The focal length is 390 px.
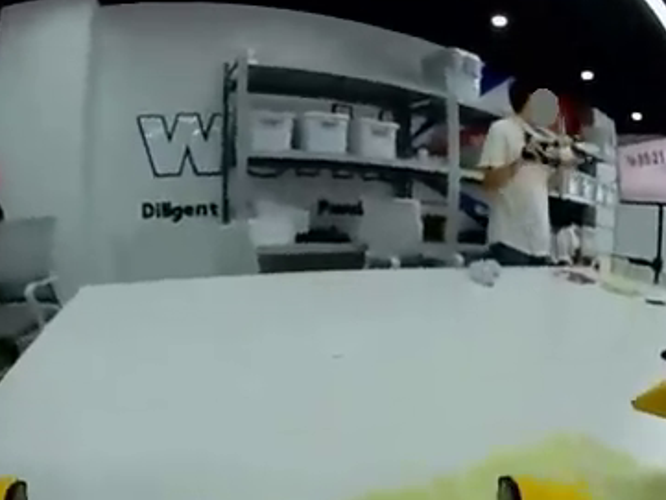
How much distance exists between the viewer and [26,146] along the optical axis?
5.995 feet

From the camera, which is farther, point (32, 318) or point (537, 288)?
point (32, 318)

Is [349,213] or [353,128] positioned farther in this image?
[349,213]

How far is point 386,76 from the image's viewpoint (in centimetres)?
316.3

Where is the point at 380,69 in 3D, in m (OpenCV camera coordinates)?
(0.466, -1.570, 3.139)

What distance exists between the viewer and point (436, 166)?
2.618 m

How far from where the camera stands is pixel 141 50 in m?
2.309

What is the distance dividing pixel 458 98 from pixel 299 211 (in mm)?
1519

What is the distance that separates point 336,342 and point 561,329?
49.0cm

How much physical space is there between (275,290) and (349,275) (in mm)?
293

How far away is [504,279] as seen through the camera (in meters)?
1.232

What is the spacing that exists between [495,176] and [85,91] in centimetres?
239.3

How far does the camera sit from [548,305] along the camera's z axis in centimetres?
91.4

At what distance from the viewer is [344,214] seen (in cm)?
309.5

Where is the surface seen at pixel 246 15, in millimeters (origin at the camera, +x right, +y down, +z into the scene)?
(-571, -1857, 2616)

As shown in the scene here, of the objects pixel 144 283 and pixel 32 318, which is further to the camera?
pixel 32 318

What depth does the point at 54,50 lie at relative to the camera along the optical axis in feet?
6.007

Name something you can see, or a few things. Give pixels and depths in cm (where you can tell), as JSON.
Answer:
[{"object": "white desk", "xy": [272, 368], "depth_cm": 48.2}, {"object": "person", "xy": [519, 174], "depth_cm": 164.3}, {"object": "shelves", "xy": [342, 161]}]
